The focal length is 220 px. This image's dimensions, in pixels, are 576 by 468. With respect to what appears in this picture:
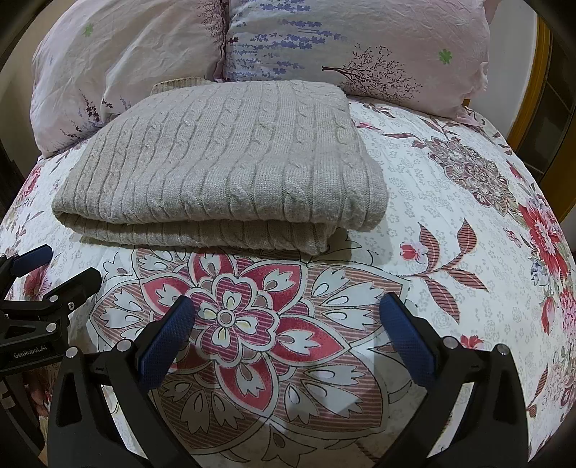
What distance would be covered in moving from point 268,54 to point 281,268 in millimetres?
276

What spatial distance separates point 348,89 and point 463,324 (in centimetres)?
30.1

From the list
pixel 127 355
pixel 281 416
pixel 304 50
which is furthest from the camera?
pixel 304 50

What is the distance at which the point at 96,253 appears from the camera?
0.369 ft

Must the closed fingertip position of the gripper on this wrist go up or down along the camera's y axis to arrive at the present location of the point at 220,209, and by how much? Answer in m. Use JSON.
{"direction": "up", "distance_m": 0.048}

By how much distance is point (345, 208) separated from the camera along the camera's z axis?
8.9 centimetres

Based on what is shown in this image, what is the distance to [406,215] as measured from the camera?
0.139 meters

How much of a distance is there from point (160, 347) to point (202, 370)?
0.030m

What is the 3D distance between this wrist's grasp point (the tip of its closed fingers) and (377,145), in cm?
15.6

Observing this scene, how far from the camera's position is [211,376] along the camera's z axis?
8.4cm

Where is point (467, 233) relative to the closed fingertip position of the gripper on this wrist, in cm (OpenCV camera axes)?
(14.3, -3.9, 0.4)

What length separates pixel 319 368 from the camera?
8.8 cm

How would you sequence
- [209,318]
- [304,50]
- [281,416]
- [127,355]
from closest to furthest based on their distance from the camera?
[127,355] < [281,416] < [209,318] < [304,50]

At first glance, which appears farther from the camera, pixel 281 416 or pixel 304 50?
pixel 304 50

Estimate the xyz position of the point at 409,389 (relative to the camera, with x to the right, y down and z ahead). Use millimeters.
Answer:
(60, 75, 77)

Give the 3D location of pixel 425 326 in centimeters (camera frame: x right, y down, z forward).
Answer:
(5.6, 3.6, 7.1)

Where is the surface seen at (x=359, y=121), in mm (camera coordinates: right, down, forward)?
(78, -124, 206)

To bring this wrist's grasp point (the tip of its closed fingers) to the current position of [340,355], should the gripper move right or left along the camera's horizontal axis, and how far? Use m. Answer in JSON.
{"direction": "right", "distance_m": 0.024}

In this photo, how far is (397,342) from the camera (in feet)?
0.268

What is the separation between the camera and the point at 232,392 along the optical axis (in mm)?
80

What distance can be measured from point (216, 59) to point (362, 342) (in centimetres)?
34.8

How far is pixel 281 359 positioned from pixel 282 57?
31.7 centimetres

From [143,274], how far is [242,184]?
0.081 m

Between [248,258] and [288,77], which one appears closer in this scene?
[248,258]

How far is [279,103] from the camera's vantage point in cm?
12.2

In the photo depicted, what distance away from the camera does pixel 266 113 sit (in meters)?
0.116

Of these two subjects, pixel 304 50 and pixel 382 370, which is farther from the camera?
pixel 304 50
